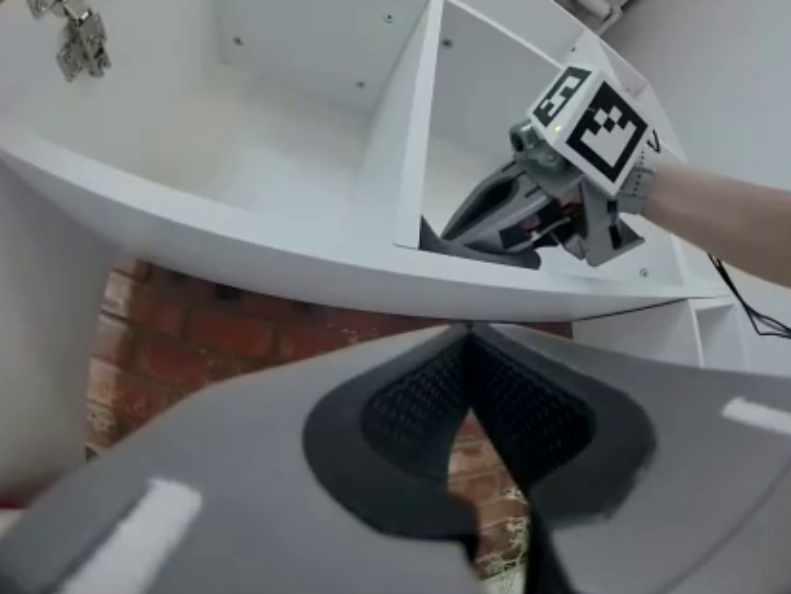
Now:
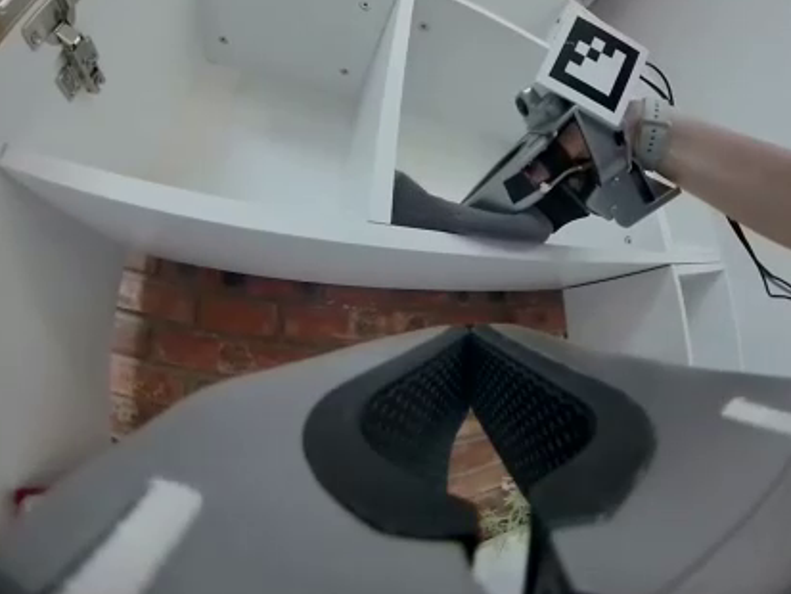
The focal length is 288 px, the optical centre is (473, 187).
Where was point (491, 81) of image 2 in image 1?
[507, 102]
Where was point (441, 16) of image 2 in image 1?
[465, 34]
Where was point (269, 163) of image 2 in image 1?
[275, 173]
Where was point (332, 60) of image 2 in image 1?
[349, 72]
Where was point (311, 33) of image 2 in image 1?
[330, 42]
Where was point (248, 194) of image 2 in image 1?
[250, 203]
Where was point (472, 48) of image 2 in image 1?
[493, 70]
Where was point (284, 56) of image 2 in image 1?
[300, 64]
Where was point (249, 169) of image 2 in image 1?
[254, 177]
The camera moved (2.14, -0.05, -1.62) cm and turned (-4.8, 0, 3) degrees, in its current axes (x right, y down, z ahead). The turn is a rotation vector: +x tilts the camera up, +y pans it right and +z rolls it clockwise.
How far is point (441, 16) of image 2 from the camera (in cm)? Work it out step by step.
In image 1: (465, 34)
Lens distortion: too large to triangulate
Depth ≈ 35.4 cm
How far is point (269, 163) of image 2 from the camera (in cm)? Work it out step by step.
In image 1: (275, 173)
Lens distortion: too large to triangulate
Depth ≈ 37.3 cm
